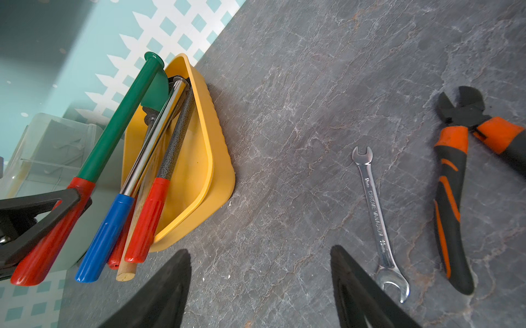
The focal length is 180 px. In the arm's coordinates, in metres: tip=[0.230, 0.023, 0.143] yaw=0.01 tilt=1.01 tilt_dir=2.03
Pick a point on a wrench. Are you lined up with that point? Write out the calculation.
Wrench: at (375, 215)
Going straight down, the gripper lands at: (332, 253)
Offset right in the picture ≈ 0.047 m
Offset up in the picture ≈ 0.034 m
Picture right, in the arm's axes = (cos(yaw), sin(yaw)) = (cos(0.01), sin(0.01)) = (1.000, 0.010)
Picture up, in the arm's axes = (-sin(yaw), cos(yaw)) = (-0.010, 1.000)
Move = offset right × picture right + offset up × picture up = 0.047 × (1.000, 0.010) + 0.034 × (-0.010, 1.000) = (0.047, 0.034) m
Goal = tip + move = (0.230, 0.023) + (0.047, 0.034) = (0.277, 0.057) m
Distance to move = √(0.047² + 0.034²) = 0.058 m
Lined up (within 0.02 m)? 0.058 ≥ 0.02, so no
